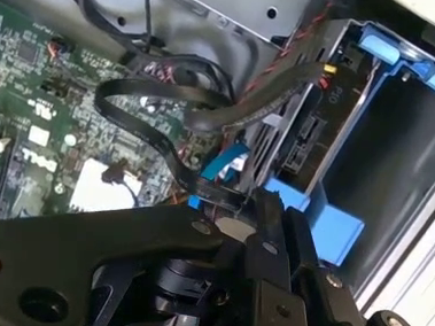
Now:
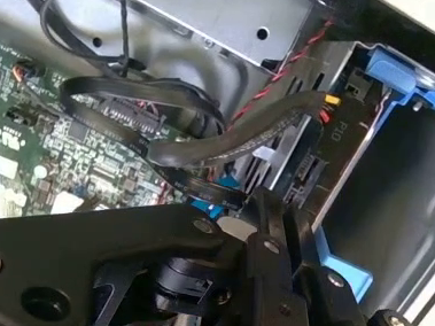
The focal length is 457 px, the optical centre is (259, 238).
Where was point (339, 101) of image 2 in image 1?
[335, 70]
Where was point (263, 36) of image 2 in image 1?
[272, 15]
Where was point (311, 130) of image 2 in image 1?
[313, 95]
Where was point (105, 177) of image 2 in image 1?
[127, 145]
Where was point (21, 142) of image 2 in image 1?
[52, 113]
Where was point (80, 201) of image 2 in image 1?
[105, 167]
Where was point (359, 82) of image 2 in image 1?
[354, 53]
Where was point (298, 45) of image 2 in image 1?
[304, 23]
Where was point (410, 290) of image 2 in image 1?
[396, 235]
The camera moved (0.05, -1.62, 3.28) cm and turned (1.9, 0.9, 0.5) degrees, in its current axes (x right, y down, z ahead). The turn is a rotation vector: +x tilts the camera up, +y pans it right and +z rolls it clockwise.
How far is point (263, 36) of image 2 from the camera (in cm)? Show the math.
In image 1: (272, 15)
Lens distortion: small
Without the rotation = (272, 15) rotated by (-1.9, -0.9, -0.5) degrees = (263, 33)
Shift in y = 33 - 36 = -3 px, too small to triangulate
Depth by eye ~ 20.2 cm
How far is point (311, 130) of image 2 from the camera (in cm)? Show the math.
In image 1: (313, 95)
Lens distortion: small
Without the rotation = (313, 95) rotated by (-1.9, -0.9, -0.5) degrees = (304, 111)
Shift in y = 111 - 130 = -19 px
Pixels from centre = 111 - 238 = -127 px
Depth = (focal length * move down - pixels from centre * move ahead) / shift = (457 * (-1.62) - (-127) * 3.28) / (-19) = (-740.34 - (-416.56)) / (-19) = -323.78 / (-19) = 17.0 cm
